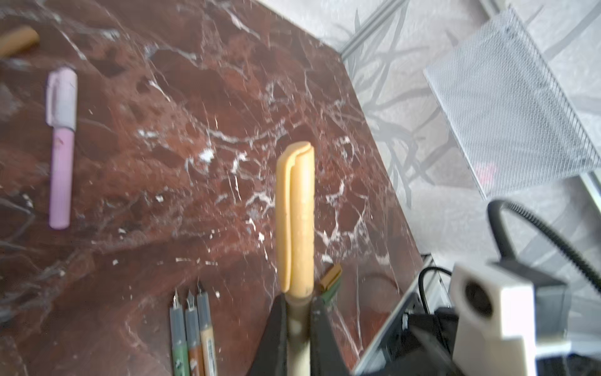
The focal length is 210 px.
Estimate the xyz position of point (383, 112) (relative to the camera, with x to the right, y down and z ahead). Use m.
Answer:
(0.293, -0.244, 0.738)

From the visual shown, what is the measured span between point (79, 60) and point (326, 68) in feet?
1.82

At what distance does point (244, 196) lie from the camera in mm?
293

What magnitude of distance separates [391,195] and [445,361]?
0.52m

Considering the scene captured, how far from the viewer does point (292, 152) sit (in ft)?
0.25

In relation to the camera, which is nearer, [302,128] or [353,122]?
[302,128]

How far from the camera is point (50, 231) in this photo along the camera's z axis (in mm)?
166

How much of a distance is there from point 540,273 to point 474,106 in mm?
581

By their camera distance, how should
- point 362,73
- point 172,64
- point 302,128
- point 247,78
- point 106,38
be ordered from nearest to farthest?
point 106,38 < point 172,64 < point 247,78 < point 302,128 < point 362,73

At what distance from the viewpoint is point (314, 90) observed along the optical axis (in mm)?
534

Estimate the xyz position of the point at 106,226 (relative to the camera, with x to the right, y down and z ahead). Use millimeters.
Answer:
(-173, 33, 188)

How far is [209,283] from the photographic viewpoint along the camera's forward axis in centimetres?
22.9

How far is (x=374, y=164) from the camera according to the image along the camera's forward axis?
627 millimetres

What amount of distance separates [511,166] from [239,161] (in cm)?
63.1

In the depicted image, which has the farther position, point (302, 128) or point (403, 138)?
point (403, 138)

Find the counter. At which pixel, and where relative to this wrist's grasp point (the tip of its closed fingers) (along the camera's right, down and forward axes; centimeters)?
(163, 163), offset (-15.2, -7.6, 14.3)

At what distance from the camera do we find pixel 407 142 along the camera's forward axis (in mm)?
696

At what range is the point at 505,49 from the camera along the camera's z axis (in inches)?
19.44
